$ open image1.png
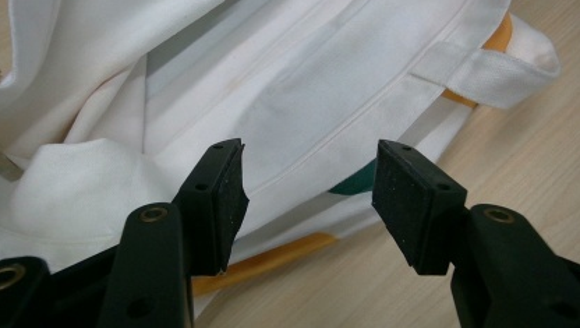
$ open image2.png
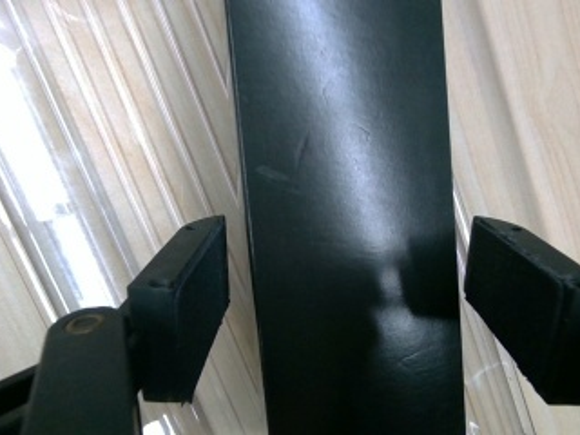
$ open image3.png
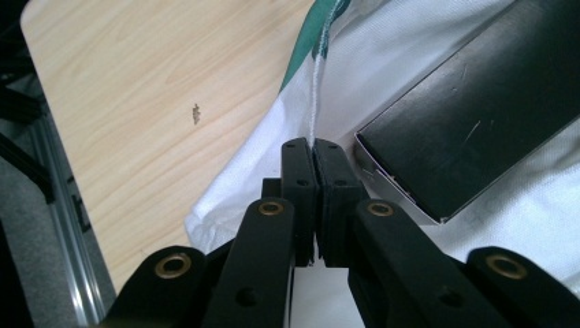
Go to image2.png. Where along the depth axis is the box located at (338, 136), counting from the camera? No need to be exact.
~80 mm
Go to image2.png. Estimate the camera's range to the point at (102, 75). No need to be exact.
~132 mm
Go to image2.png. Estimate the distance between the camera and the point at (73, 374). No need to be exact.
~54 mm
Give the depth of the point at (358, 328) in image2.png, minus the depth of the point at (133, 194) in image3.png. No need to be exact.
-132 mm
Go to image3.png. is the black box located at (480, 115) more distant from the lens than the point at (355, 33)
no
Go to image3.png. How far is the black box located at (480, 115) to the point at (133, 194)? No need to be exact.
~218 mm
